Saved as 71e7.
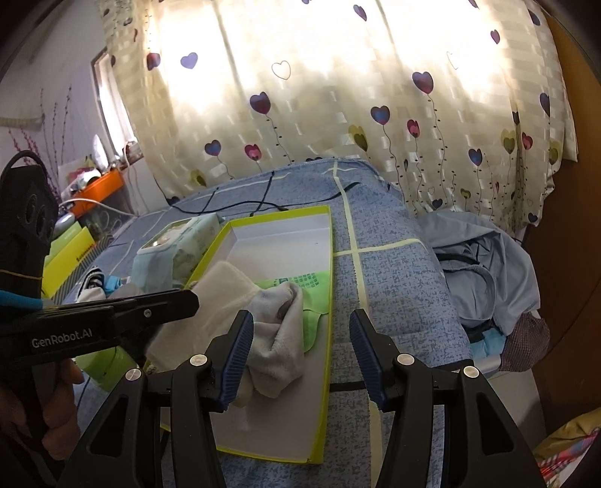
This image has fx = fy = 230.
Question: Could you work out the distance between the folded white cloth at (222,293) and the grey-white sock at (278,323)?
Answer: My estimate is 5.0 cm.

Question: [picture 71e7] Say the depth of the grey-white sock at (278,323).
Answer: Maybe 14.9 cm.

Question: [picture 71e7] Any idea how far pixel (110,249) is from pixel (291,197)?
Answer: Estimated: 53.2 cm.

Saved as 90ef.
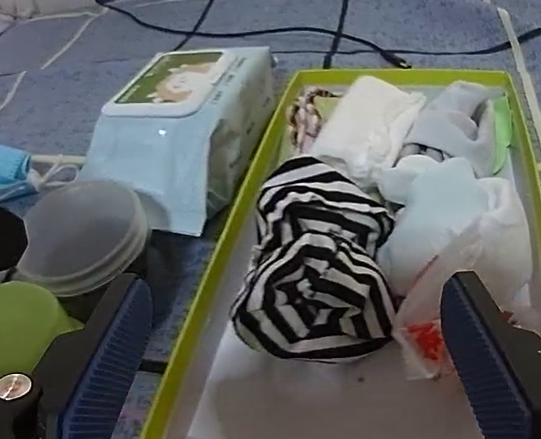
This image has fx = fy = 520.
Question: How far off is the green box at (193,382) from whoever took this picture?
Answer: About 22.0 cm from the camera.

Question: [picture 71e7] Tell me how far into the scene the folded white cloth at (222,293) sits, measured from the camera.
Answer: 16.6 cm, roughly.

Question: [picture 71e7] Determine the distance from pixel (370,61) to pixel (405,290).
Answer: Roughly 50.1 cm in a straight line.

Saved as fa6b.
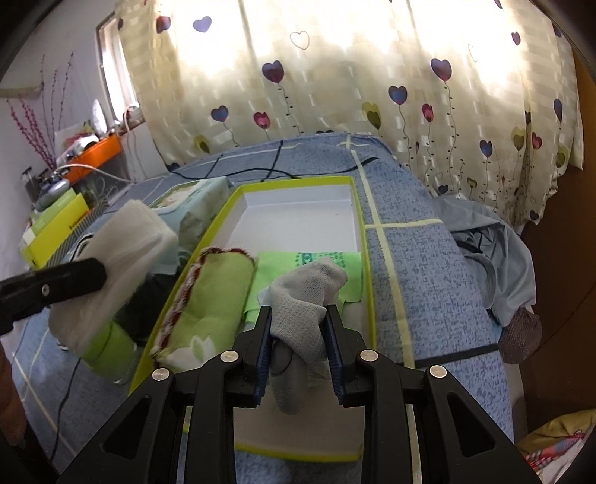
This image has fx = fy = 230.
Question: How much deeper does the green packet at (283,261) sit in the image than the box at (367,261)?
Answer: It's 3.9 cm deeper.

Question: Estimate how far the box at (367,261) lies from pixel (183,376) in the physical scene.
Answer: I'd say 13.7 cm.

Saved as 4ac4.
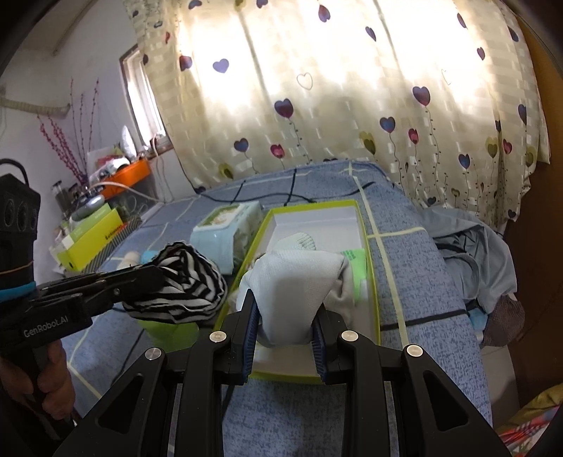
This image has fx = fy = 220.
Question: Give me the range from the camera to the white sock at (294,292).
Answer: Its depth is about 9.5 cm.

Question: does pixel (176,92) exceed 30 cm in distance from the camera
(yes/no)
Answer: yes

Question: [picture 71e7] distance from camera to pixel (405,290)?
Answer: 19.8 cm, roughly.

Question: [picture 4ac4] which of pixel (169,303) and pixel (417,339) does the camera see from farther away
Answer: My answer is pixel (417,339).

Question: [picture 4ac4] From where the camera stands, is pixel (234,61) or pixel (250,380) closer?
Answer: Looks like pixel (250,380).

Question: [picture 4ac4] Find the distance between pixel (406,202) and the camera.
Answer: Roughly 35.2 cm from the viewpoint.

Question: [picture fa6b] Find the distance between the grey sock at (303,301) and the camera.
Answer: Depth: 10.8 cm.

